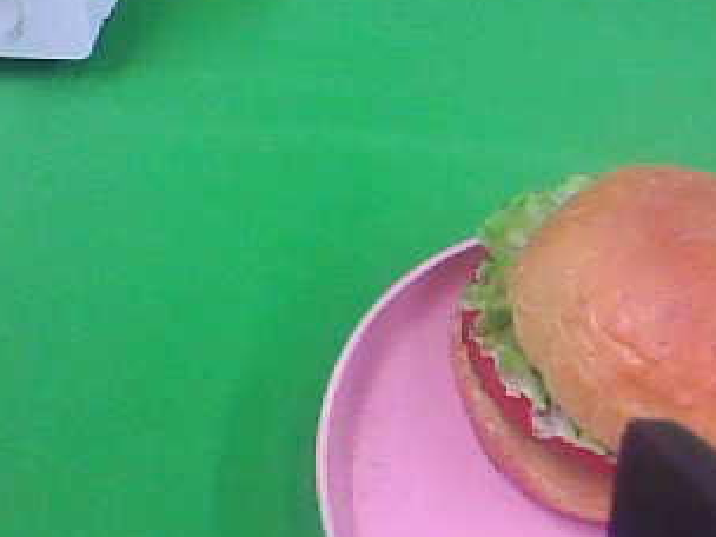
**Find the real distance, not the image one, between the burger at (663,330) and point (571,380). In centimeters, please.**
2.9

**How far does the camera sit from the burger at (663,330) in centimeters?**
33.9

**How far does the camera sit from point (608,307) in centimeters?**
34.3

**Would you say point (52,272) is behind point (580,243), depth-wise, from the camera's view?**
Yes.

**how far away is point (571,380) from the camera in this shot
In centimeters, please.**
34.6

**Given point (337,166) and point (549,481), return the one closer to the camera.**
point (549,481)

